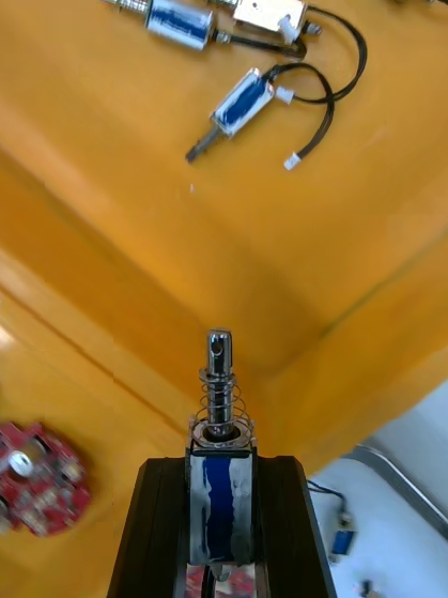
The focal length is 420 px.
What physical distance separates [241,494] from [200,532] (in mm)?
12

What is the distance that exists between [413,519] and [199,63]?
1.089 feet

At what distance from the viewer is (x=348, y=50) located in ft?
0.623

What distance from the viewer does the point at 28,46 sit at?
0.193 meters

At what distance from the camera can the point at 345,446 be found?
0.661 feet

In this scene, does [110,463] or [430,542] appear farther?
[430,542]

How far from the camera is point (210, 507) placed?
0.094 m

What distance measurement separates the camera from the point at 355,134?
206 millimetres

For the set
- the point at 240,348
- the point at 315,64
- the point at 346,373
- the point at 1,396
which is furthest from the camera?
the point at 1,396

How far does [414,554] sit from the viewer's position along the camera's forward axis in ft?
1.071

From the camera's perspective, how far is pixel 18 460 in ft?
0.897

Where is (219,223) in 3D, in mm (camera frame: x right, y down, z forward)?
(-2, -42, 227)

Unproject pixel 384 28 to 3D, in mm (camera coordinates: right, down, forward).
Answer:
(75, -126, 186)

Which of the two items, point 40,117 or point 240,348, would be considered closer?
point 40,117

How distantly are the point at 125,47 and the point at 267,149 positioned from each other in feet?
0.276

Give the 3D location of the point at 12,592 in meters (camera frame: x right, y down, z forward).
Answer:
(-0.172, 0.237, 0.353)

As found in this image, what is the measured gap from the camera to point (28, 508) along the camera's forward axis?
0.986 feet

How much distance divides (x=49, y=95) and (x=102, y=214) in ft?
0.210

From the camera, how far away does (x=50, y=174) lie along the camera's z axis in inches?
8.61

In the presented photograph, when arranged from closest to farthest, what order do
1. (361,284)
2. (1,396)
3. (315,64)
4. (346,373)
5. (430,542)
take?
(315,64) < (346,373) < (361,284) < (1,396) < (430,542)

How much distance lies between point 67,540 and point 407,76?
0.384 meters

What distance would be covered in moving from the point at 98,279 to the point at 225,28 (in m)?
0.133

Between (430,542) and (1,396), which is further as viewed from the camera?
(430,542)
